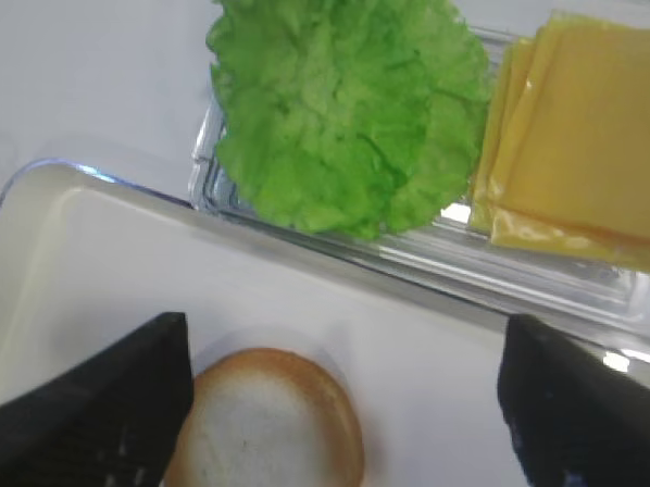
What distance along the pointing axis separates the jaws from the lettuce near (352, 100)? That'd be 5 inches.
